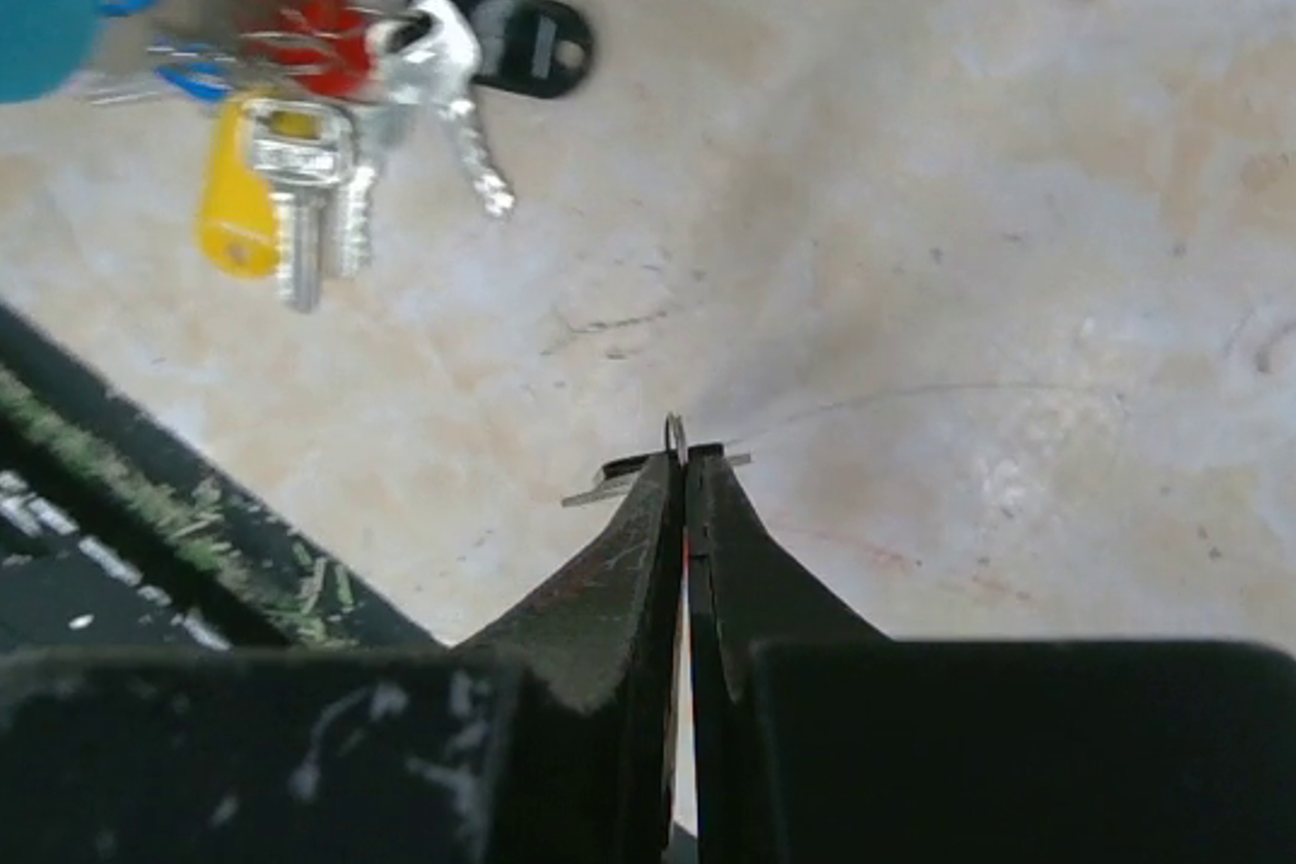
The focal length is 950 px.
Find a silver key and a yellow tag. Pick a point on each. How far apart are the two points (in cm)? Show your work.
Silver key: pixel (300, 141), depth ~ 22.7 cm
Yellow tag: pixel (237, 223), depth ~ 23.3 cm
Difference across the image ~ 2.7 cm
Depth difference = 23.3 - 22.7 = 0.6 cm
Total distance = sqrt(difference across the image**2 + depth difference**2) = sqrt(2.7**2 + 0.6**2) = 2.8 cm
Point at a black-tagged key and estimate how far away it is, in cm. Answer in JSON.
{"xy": [536, 42], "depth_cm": 21.5}
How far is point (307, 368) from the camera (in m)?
0.242
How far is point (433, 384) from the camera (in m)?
0.237
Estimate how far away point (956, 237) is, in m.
0.209
